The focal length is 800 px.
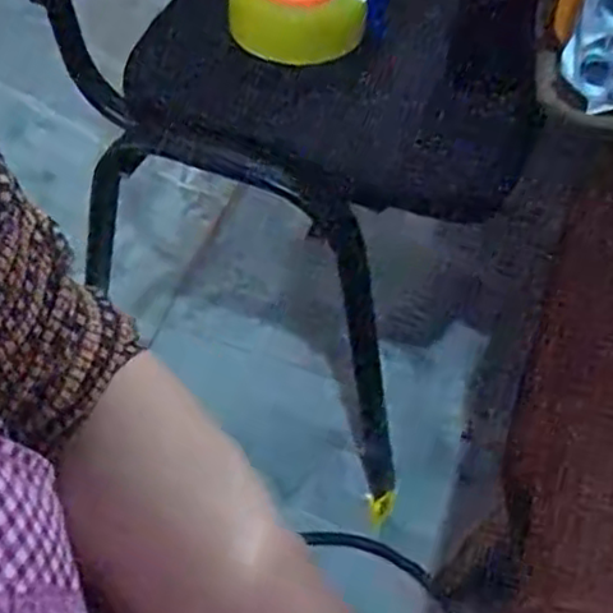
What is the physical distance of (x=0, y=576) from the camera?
8.64 inches

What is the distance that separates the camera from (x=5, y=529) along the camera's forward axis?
225 millimetres

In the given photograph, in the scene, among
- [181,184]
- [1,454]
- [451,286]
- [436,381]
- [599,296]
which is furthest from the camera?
[181,184]

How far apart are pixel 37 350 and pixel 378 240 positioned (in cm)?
66.8

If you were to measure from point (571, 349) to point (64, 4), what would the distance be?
0.615m

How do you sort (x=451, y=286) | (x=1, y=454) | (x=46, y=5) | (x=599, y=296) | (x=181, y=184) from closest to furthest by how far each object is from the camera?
1. (x=1, y=454)
2. (x=46, y=5)
3. (x=599, y=296)
4. (x=451, y=286)
5. (x=181, y=184)

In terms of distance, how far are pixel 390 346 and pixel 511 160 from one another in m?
0.366

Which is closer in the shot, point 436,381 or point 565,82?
point 565,82

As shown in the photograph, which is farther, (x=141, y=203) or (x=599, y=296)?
(x=141, y=203)

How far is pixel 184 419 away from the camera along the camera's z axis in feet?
1.023

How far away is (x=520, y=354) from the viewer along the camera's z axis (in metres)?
0.912

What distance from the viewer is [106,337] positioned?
0.313 m

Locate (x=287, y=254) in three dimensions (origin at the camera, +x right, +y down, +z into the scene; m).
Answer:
(-0.026, -0.071, 1.093)

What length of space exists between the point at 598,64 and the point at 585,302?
0.335 meters

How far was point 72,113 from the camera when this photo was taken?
0.749 m

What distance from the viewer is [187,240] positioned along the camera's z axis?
1.228 metres

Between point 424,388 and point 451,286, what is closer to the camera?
point 451,286

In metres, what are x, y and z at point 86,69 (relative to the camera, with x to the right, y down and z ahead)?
(-0.208, -0.224, 0.729)

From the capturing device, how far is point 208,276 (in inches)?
44.56

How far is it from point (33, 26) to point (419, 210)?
0.425 meters

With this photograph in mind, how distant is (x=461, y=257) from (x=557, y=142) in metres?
0.236

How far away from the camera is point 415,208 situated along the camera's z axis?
2.783 feet

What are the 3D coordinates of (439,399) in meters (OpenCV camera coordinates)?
(0.162, 0.112, 1.008)
